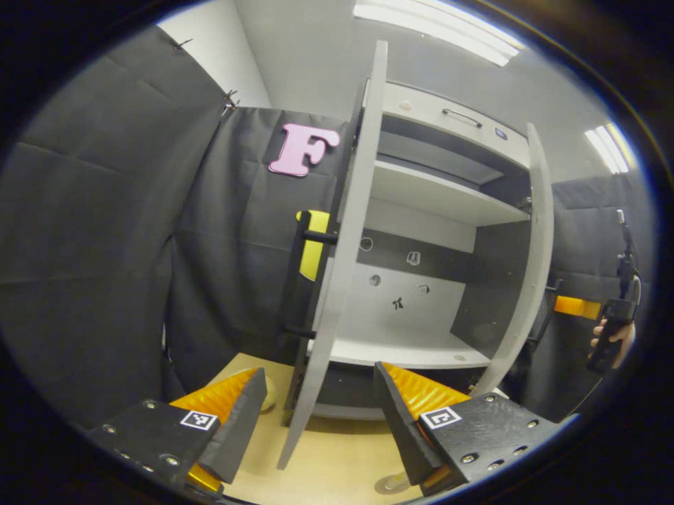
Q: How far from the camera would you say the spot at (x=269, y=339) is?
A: 35 inches
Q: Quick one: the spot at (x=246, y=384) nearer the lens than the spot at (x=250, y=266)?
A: Yes
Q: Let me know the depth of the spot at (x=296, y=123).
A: 39 inches
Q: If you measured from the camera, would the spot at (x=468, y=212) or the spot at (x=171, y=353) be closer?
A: The spot at (x=468, y=212)
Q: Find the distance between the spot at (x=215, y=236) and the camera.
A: 33 inches
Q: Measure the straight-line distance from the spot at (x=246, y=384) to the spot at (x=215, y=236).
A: 35 inches
